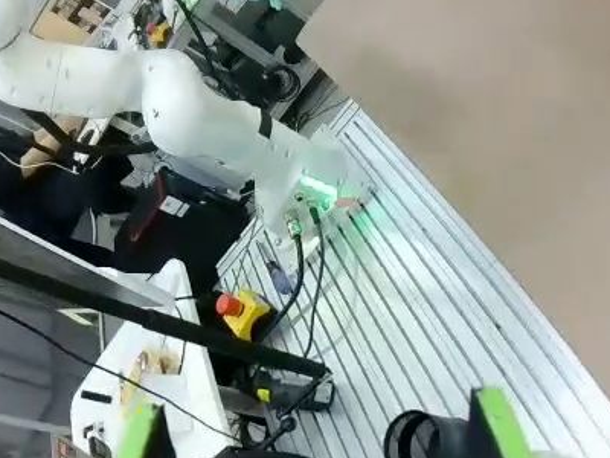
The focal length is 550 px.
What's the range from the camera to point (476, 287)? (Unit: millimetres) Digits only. 721
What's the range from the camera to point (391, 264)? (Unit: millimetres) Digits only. 860
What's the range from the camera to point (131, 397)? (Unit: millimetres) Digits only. 1044
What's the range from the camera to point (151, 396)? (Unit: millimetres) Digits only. 998
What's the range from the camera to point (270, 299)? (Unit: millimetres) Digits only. 1038
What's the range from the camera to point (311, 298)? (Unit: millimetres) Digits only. 965
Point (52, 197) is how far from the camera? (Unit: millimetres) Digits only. 2519
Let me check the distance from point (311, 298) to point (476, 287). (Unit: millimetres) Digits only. 333
